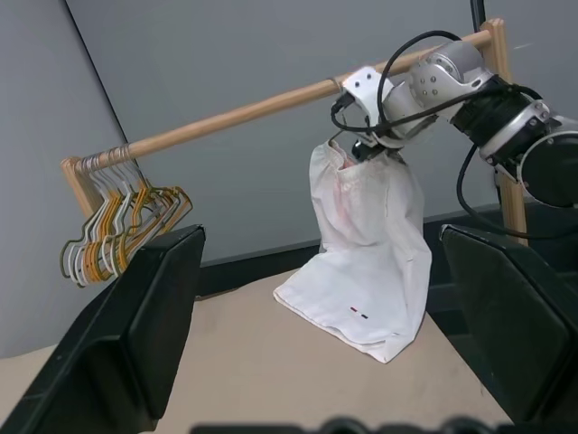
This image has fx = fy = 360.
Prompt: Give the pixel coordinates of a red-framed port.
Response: not in frame

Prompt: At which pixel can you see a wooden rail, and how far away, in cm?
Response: (235, 114), 61cm

